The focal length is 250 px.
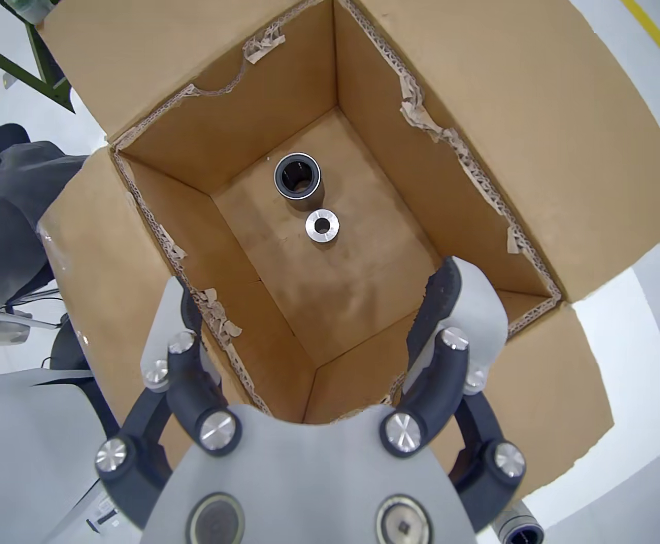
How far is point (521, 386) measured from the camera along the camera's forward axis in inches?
6.27

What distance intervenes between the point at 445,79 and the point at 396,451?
213mm

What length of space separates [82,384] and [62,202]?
1.154 feet

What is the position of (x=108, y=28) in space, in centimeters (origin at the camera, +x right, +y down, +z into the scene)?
(-17.1, -18.8, 17.5)

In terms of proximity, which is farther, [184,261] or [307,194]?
[307,194]

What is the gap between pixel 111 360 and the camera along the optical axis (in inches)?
7.61

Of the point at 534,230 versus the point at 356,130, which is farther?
the point at 356,130

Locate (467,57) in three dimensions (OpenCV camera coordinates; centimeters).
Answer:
(10.3, -14.1, 15.7)

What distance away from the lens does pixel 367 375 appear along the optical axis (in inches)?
9.08

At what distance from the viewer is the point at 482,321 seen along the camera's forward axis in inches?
3.04

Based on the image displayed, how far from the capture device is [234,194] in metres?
0.340

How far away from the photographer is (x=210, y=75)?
0.196 meters

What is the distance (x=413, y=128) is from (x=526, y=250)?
0.128 m

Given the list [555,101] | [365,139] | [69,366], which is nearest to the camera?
[555,101]

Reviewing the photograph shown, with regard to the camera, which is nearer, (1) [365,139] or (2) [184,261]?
(2) [184,261]

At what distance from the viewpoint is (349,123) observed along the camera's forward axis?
325 millimetres

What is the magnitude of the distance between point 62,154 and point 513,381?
32.05 inches

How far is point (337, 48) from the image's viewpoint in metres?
0.231

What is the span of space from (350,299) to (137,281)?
229 mm

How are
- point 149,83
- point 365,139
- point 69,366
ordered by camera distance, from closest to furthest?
point 149,83 → point 365,139 → point 69,366

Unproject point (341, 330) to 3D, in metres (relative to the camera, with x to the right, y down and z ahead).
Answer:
(0.026, 0.092, 0.324)

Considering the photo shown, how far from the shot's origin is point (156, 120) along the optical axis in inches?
7.72

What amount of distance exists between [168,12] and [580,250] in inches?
13.79
